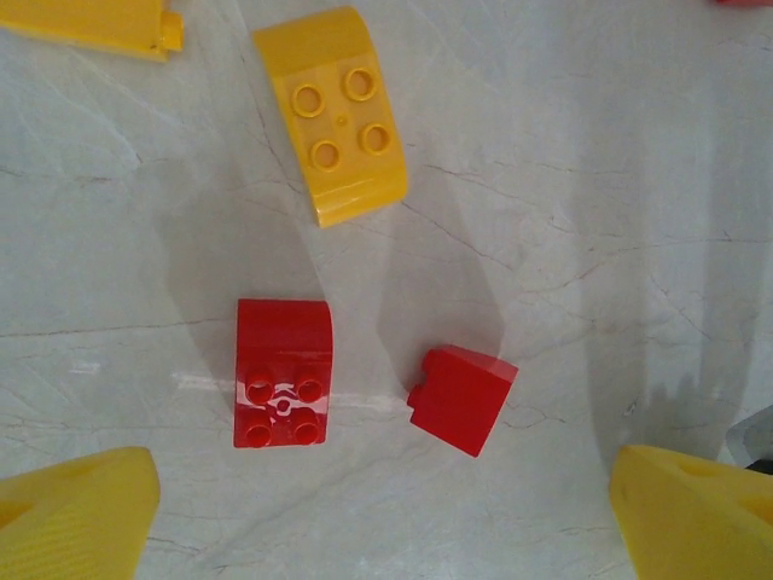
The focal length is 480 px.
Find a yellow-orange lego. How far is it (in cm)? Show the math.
Location: (320, 61)
Endpoints: (288, 130), (386, 95)
Span in pixels = sqrt((386 - 288)^2 + (130 - 95)^2) = 104 px
Physical span: about 3.1 cm
Distance = focal length * physical span / span in pixels = 480 * 3.1 / 104 = 14.3 cm
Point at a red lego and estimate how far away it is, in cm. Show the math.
Location: (457, 404)
Endpoints: (425, 379), (498, 413)
Span in pixels = sqrt((498 - 425)^2 + (413 - 379)^2) = 81 px
Physical span: about 2.9 cm
Distance = focal length * physical span / span in pixels = 480 * 2.9 / 81 = 17.2 cm
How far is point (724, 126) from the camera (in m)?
0.200
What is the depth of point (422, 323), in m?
0.187
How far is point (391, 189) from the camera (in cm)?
15.4
